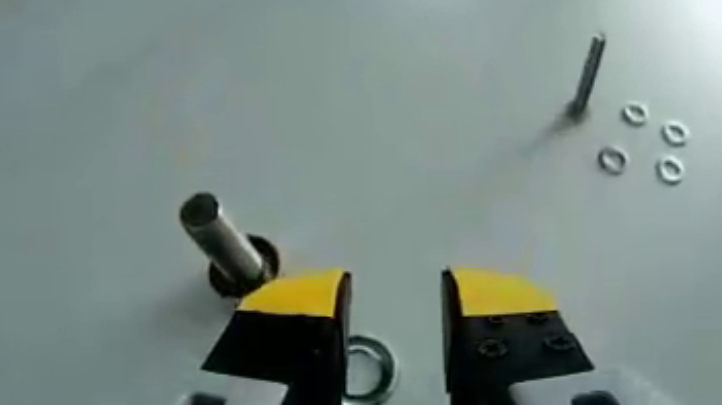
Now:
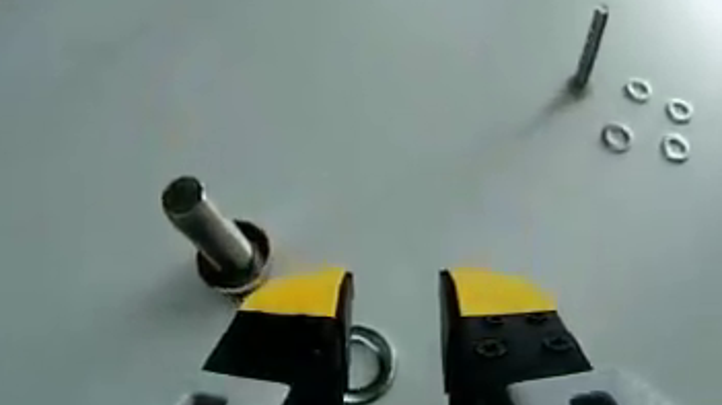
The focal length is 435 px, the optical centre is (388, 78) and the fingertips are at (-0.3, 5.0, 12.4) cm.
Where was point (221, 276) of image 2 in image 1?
[231, 286]
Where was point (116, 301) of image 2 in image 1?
[125, 311]
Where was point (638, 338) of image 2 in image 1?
[636, 348]
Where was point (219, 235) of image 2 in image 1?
[232, 248]
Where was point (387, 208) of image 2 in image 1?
[393, 225]
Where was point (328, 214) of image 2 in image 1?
[336, 230]
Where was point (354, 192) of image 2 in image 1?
[362, 209]
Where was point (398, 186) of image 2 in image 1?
[403, 203]
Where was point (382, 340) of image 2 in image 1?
[385, 349]
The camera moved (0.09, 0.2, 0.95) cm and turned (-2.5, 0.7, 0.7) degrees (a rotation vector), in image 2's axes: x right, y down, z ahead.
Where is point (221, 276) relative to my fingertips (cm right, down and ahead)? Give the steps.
Match in image 1: (231, 286)
Lens distortion: too large to triangulate
Depth ≈ 16.4 cm
Right of the camera ≈ -7.3 cm
Down from the camera ≈ 8.6 cm
From the fingertips = (right, down, depth) - fingertips = (-7.3, 8.6, 16.4) - (-0.3, 5.0, 12.4) = (-7.0, 3.6, 4.0) cm
Would the fingertips close on that exact spot? no
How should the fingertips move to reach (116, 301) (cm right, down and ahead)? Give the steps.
Match in image 1: (125, 311)
Lens distortion: too large to triangulate
Depth ≈ 16.3 cm
Right of the camera ≈ -13.5 cm
Down from the camera ≈ 11.0 cm
From the fingertips = (right, down, depth) - fingertips = (-13.5, 11.0, 16.3) - (-0.3, 5.0, 12.4) = (-13.2, 6.0, 3.9) cm
Would the fingertips close on that exact spot? no
